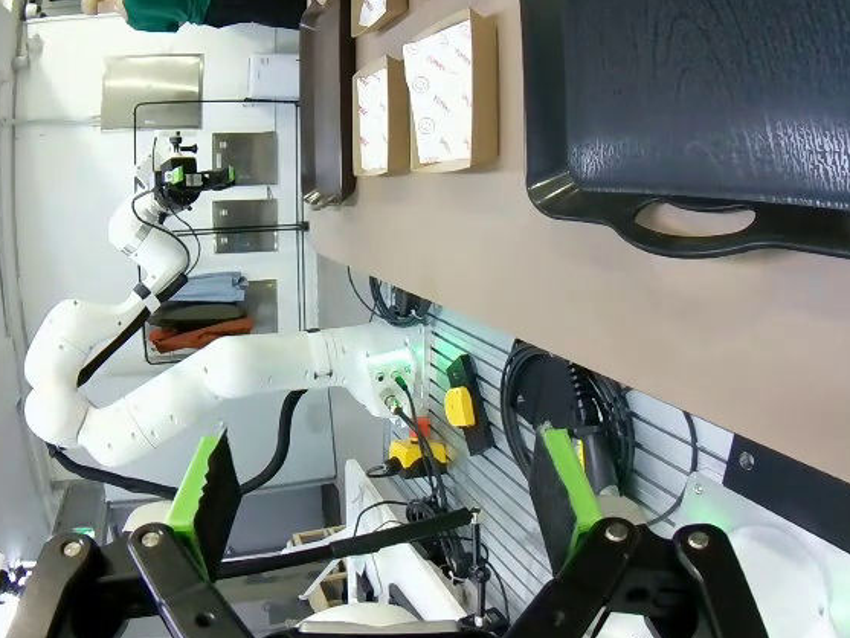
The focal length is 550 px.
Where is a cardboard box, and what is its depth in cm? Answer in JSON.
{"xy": [391, 159], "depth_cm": 64.2}
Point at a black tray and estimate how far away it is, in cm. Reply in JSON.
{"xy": [327, 26], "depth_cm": 86.4}
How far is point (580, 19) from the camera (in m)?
0.34
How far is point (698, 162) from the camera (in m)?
0.27
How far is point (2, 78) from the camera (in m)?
3.34
